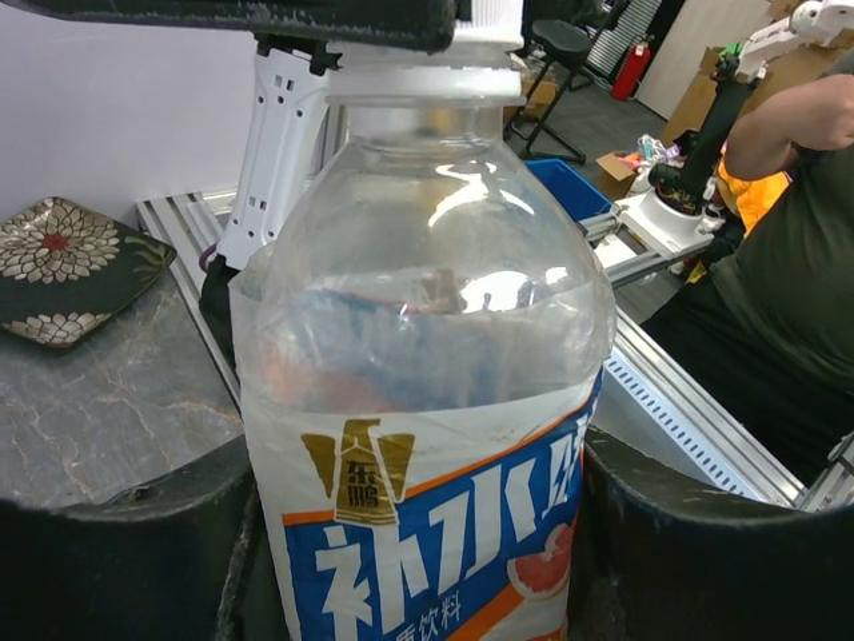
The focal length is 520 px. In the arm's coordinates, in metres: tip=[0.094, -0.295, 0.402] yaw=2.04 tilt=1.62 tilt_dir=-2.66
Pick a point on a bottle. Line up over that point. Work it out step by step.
Bottle: pixel (424, 313)
Where the gripper would land: (429, 387)
Error right in the picture ≈ -0.015 m
Error up in the picture ≈ -0.036 m (measured parallel to the ground, though from here the point appears above the landing spot)
Picture right, in the arm's axes = (cos(yaw), sin(yaw)) = (cos(2.04), sin(2.04)) = (-0.452, 0.892)
Picture up, in the arm's axes = (-sin(yaw), cos(yaw)) = (-0.892, -0.452)
Move = error right · picture right + error up · picture up = -0.015 · (-0.452, 0.892) + (-0.036) · (-0.892, -0.452) = (0.039, 0.003) m
New position = tip + move = (0.094, -0.295) + (0.039, 0.003) = (0.133, -0.292) m
Distance to move = √(0.039² + 0.003²) = 0.039 m
Lined up to begin with (within 0.02 m)? 0.039 ≥ 0.02, so no
